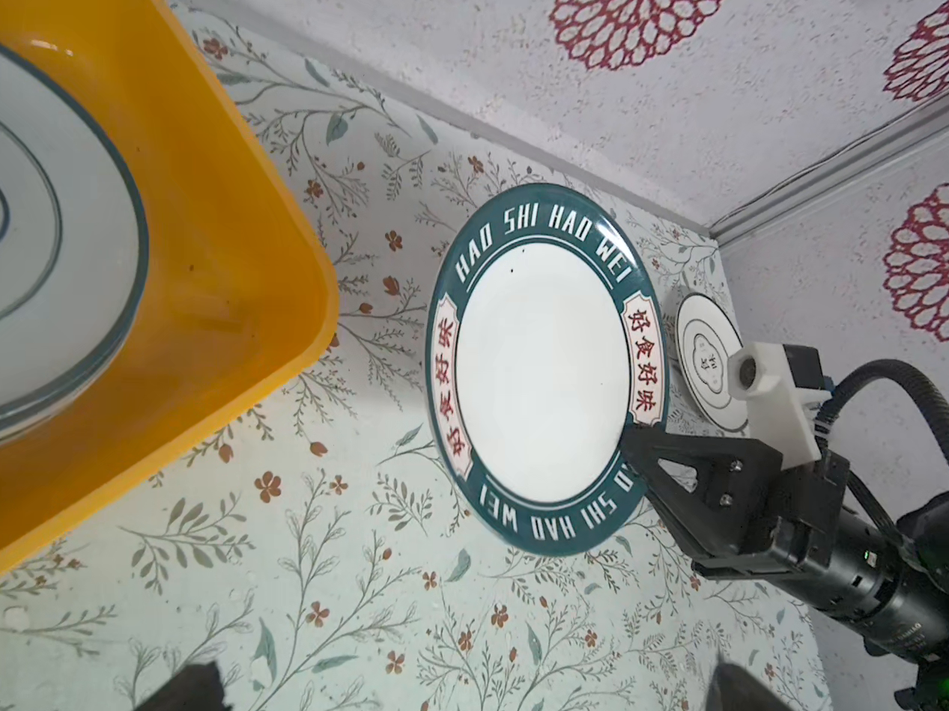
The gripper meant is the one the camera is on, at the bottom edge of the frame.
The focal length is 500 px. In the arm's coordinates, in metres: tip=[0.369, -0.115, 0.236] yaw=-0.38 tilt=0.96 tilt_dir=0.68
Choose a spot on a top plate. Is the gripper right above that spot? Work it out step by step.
Top plate: at (547, 366)
Where the gripper would land: (212, 626)
Gap right in the image ≈ 0.128 m
Gap up in the image ≈ 0.127 m
Image right, in the arm's axes = (cos(yaw), sin(yaw)) = (cos(-0.38), sin(-0.38)) = (0.929, -0.371)
Image up, in the arm's axes = (-sin(yaw), cos(yaw)) = (0.371, 0.929)
Move = gap right × image right + gap up × image up = 0.128 × (0.929, -0.371) + 0.127 × (0.371, 0.929) = (0.166, 0.070) m
Target = tip + move = (0.369, -0.115) + (0.166, 0.070) = (0.535, -0.045) m
Distance to move = √(0.166² + 0.070²) = 0.180 m
Lined up (within 0.02 m)? 0.180 ≥ 0.02, so no
